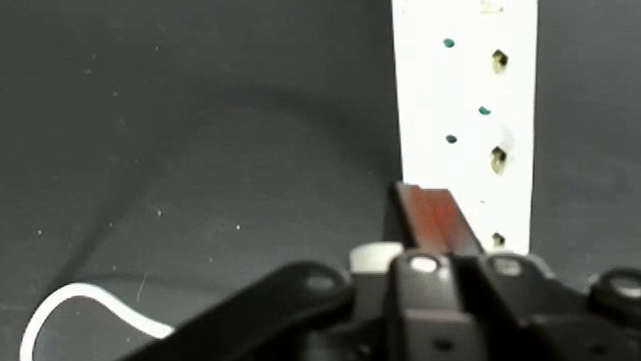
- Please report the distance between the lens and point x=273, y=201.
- ~37.9 centimetres
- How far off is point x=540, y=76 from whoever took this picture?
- ~30.7 centimetres
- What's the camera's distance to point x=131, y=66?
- ~35.8 centimetres
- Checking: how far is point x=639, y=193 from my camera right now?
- ~32.4 centimetres
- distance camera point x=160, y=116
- ~36.9 centimetres
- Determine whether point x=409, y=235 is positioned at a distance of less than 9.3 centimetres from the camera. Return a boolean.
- False
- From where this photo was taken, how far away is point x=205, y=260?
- ~41.2 centimetres
